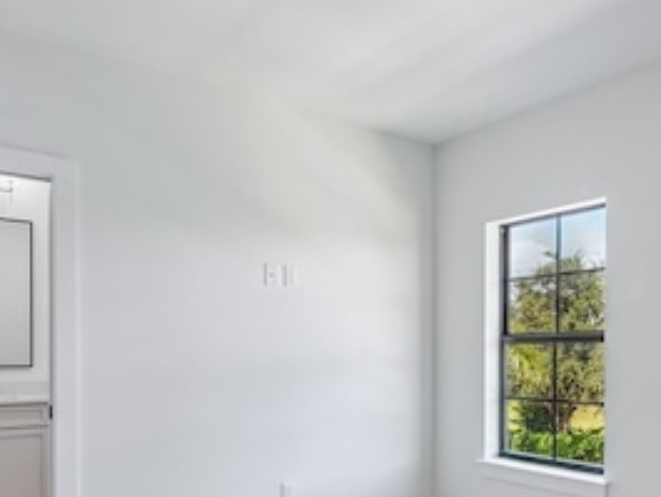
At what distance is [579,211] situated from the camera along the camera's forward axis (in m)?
3.99

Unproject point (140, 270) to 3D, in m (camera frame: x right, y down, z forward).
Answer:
(-0.94, 0.14, 3.74)

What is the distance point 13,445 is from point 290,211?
242 cm

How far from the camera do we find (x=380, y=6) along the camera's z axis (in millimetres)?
3149

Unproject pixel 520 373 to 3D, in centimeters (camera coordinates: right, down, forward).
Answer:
(119, 78, 427)

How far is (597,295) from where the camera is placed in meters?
3.79

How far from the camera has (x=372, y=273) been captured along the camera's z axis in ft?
14.9

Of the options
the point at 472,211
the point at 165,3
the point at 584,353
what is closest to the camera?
the point at 165,3

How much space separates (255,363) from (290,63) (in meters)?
1.59

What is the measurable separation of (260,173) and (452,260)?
138 cm

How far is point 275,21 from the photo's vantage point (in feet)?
11.0

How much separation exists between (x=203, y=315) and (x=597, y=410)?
221 centimetres

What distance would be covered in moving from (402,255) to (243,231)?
1.14 metres

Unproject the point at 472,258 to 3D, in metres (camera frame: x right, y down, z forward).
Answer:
(0.92, 0.08, 4.52)

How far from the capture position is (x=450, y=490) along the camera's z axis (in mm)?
4455

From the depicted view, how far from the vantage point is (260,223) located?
4.15 metres

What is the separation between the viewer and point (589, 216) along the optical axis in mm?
3931

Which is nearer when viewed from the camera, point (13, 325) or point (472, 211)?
point (472, 211)

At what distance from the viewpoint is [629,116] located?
3597 millimetres

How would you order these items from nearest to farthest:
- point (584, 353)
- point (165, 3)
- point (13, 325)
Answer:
point (165, 3)
point (584, 353)
point (13, 325)

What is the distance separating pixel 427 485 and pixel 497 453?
0.59 metres

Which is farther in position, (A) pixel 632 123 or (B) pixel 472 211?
(B) pixel 472 211

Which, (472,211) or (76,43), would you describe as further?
(472,211)
